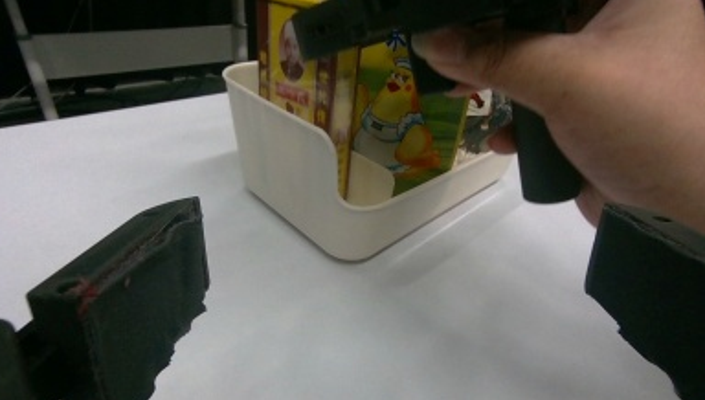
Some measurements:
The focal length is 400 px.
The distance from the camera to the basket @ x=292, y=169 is 24 centimeters.
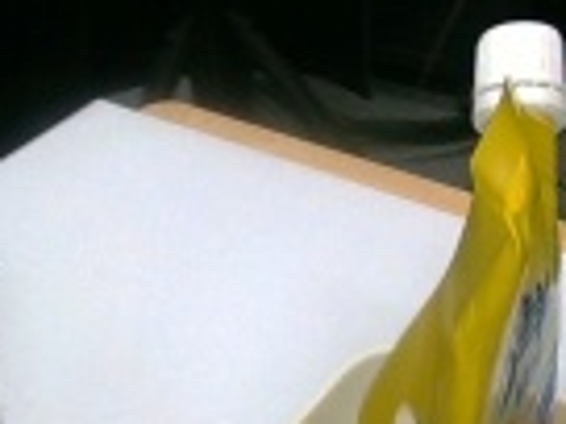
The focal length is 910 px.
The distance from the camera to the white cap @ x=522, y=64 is 20 centimeters.
